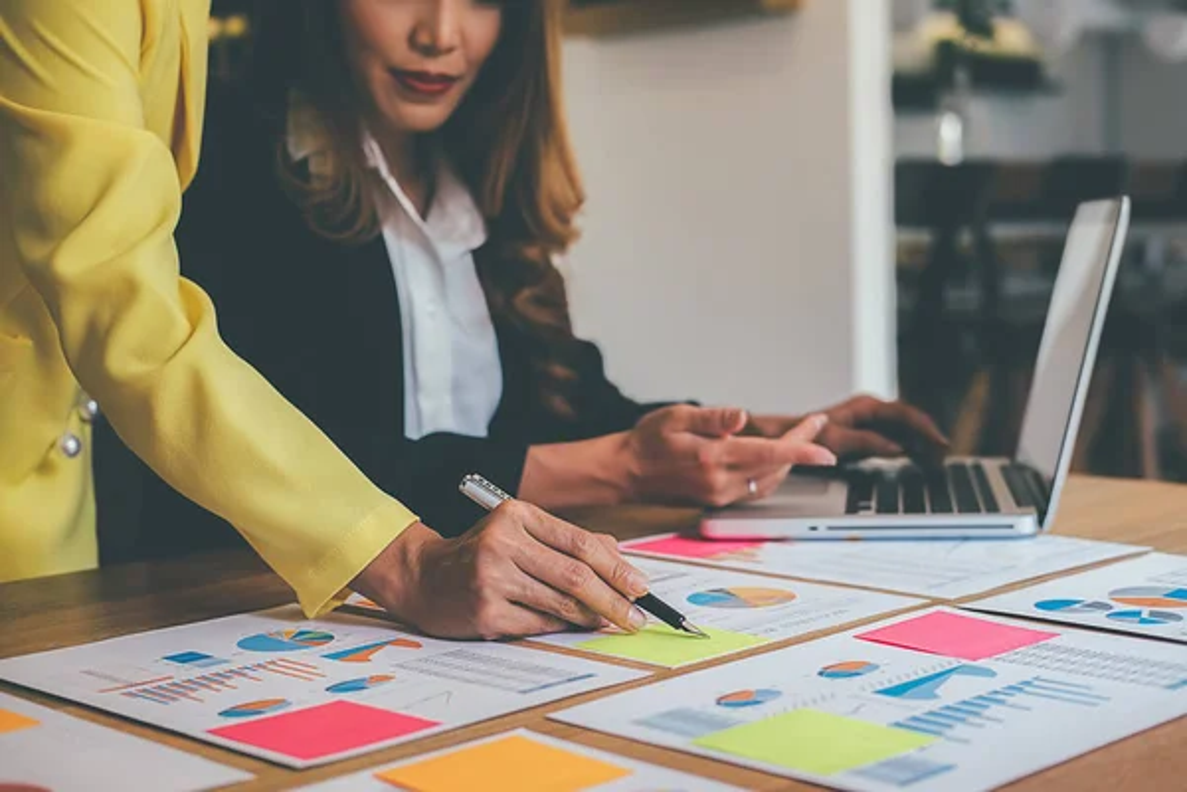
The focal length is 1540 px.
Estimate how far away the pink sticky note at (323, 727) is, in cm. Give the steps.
Edges: (211, 732), (436, 722)
Physical size ≈ 11.1 cm
Apparent size = sqrt((436 - 211)^2 + (732 - 722)^2) = 225 px
Distance = focal length * physical size / apparent size = 1540 * 11.1 / 225 = 76.0 cm
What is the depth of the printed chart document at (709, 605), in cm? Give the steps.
Edges: (539, 641), (922, 602)
Physical size ≈ 25.0 cm
Apparent size = sqrt((922 - 539)^2 + (641 - 602)^2) = 385 px
Distance = focal length * physical size / apparent size = 1540 * 25.0 / 385 = 100.0 cm
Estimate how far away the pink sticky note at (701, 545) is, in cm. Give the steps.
Edges: (623, 542), (751, 550)
Physical size ≈ 10.6 cm
Apparent size = sqrt((751 - 623)^2 + (550 - 542)^2) = 128 px
Distance = focal length * physical size / apparent size = 1540 * 10.6 / 128 = 127.5 cm
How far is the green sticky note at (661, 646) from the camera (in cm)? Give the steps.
Edges: (576, 641), (746, 650)
Physical size ≈ 10.2 cm
Apparent size = sqrt((746 - 576)^2 + (650 - 641)^2) = 170 px
Distance = focal length * physical size / apparent size = 1540 * 10.2 / 170 = 92.4 cm
